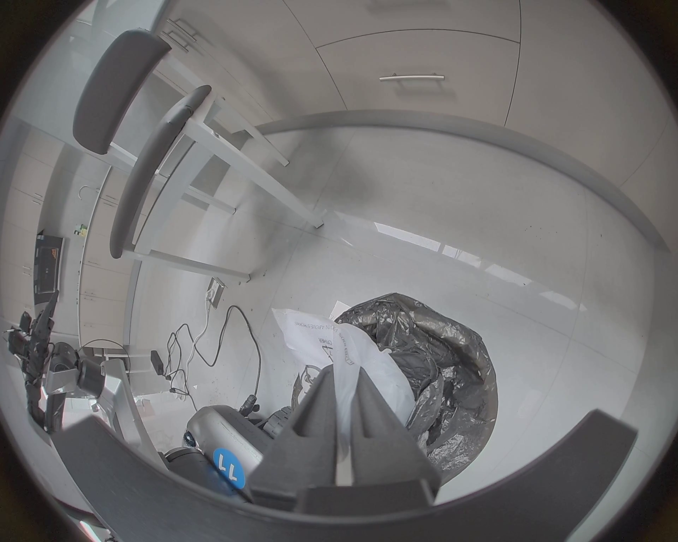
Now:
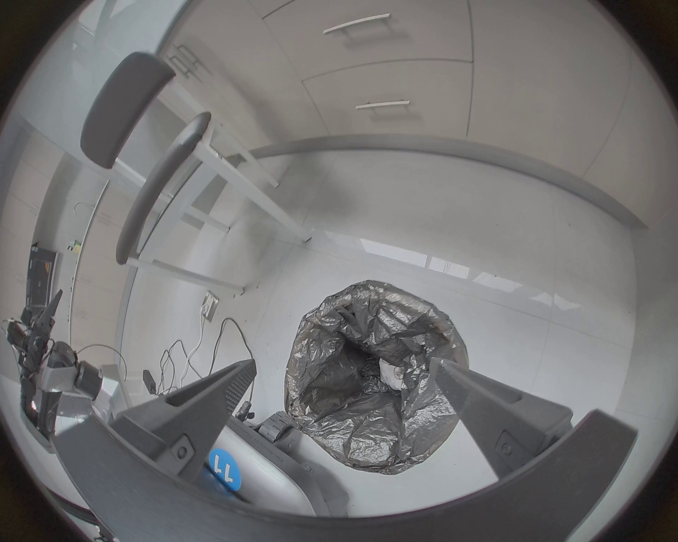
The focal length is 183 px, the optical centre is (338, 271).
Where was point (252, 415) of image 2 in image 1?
[257, 408]
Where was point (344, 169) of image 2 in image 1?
[361, 148]
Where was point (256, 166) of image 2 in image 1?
[263, 143]
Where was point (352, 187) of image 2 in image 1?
[371, 168]
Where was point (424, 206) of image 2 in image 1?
[452, 196]
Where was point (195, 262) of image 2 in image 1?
[201, 245]
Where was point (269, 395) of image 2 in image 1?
[274, 388]
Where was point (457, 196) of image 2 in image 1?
[488, 188]
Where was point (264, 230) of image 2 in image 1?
[272, 213]
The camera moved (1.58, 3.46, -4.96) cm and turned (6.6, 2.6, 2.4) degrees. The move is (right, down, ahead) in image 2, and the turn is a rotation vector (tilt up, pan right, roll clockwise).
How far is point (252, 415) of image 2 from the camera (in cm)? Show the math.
Match in image 1: (257, 408)
Lens distortion: too large to triangulate
Depth ≈ 43.0 cm
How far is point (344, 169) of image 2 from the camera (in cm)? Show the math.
Match in image 1: (361, 148)
Lens distortion: too large to triangulate
Depth ≈ 65.2 cm
